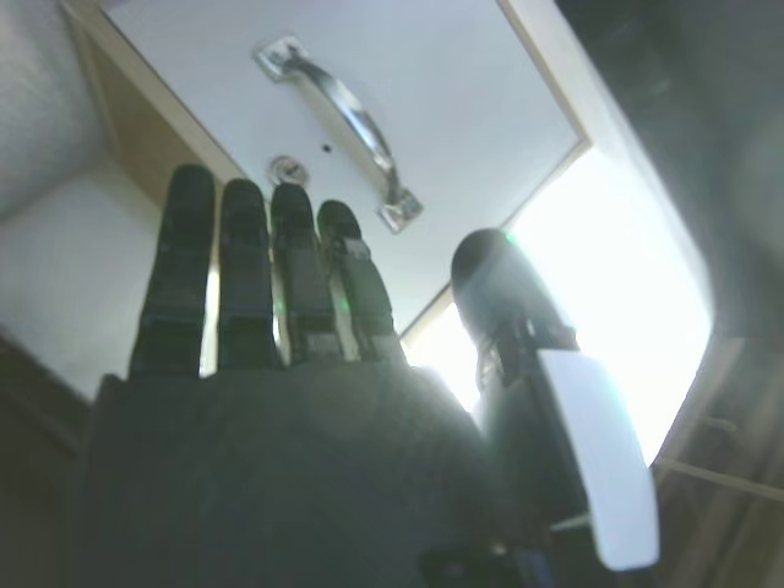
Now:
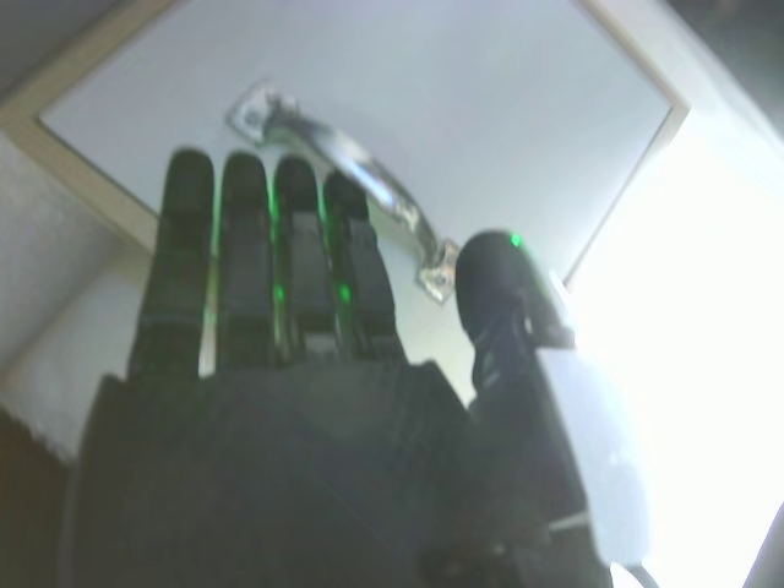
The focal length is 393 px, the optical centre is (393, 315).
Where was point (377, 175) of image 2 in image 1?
[365, 125]
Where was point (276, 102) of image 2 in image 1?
[295, 50]
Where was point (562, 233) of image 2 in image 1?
[488, 206]
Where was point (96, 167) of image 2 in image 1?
[144, 59]
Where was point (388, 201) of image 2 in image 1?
[371, 146]
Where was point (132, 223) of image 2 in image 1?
[168, 110]
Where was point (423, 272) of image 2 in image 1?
[383, 206]
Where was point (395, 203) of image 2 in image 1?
[375, 150]
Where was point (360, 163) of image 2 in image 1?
[354, 111]
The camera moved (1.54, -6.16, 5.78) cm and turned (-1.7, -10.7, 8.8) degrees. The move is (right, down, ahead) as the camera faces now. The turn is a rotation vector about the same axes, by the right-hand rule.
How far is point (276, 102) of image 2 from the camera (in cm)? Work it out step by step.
In image 1: (295, 50)
Lens distortion: too large to triangulate
Depth ≈ 19.1 cm
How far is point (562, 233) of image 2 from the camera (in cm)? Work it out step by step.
In image 1: (488, 206)
Lens distortion: small
Without the rotation = (488, 206) rotated by (1.7, 10.7, -8.8) degrees = (551, 166)
Disparity in y = 166 - 233 = -67 px
Pixels from centre = 166 - 315 = -149 px
Depth = (focal length * move down - pixels from centre * move ahead) / disparity = (393 * (-6.16) - (-149) * 5.78) / (-67) = (-2420.88 - (-861.22)) / (-67) = -1559.66 / (-67) = 23.3 cm
